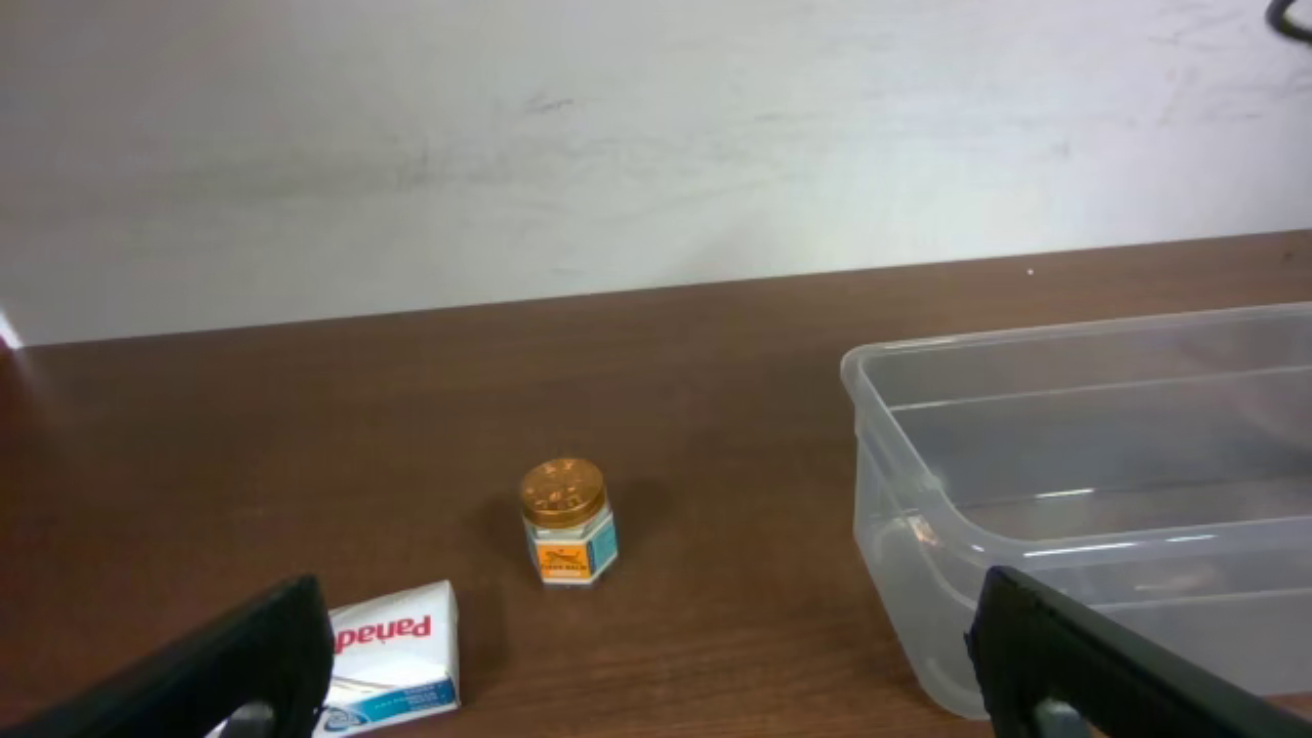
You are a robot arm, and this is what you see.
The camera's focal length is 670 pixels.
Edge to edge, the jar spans 1.5 inches.
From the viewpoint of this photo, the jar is 11.8 inches away.
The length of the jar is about 2.3 inches.
